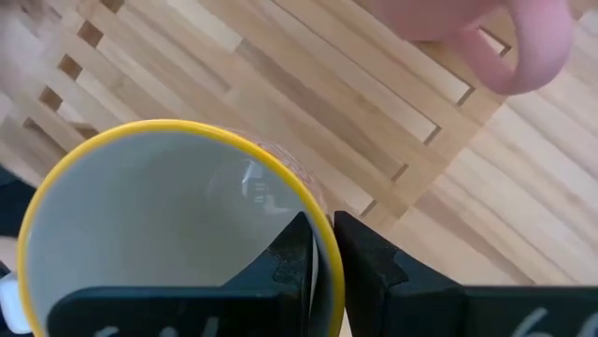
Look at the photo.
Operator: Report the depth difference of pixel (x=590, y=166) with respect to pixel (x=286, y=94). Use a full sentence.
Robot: Compared with pixel (x=286, y=94), pixel (x=590, y=166) is farther from the lens by 0.111 meters.
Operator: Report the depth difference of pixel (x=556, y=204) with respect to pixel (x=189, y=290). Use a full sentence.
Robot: Compared with pixel (x=189, y=290), pixel (x=556, y=204) is farther from the lens by 0.271 meters.
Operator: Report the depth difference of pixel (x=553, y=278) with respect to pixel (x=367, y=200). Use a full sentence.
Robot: Compared with pixel (x=367, y=200), pixel (x=553, y=278) is farther from the lens by 0.131 meters.
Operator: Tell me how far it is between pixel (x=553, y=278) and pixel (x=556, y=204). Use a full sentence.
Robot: A straight line from pixel (x=553, y=278) to pixel (x=556, y=204) would be 0.078 meters long.
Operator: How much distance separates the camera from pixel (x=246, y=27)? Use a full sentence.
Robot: Pixel (x=246, y=27) sits 0.189 meters from the camera.
